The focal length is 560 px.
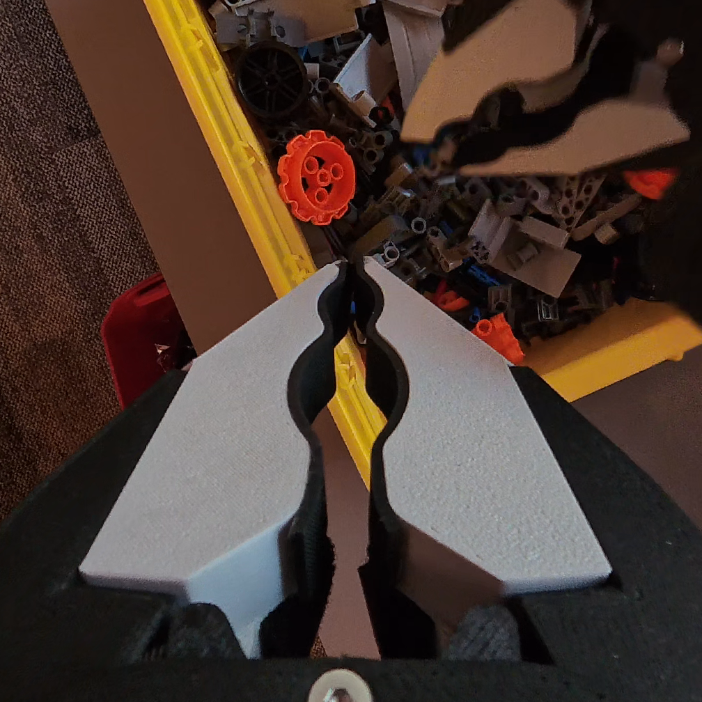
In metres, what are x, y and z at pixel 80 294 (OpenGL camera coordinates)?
(-0.476, 0.104, -0.992)

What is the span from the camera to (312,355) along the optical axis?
10.1 cm

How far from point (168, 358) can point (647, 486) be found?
0.865 m

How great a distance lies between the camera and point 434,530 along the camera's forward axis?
7.1 cm

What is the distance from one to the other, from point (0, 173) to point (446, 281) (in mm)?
987

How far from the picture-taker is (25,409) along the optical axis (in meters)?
1.020

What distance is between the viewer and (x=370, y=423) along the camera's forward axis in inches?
8.83

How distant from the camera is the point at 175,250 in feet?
0.946

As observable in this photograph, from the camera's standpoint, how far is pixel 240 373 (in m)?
0.096

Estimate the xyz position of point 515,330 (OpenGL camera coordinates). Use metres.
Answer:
(0.084, 0.011, -0.284)

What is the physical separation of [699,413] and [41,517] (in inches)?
12.66

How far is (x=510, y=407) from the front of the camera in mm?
88

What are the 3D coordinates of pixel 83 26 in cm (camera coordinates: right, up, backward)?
(-13.3, 16.3, -27.2)

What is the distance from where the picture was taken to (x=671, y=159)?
17.0 centimetres

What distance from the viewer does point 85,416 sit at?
102.3 centimetres
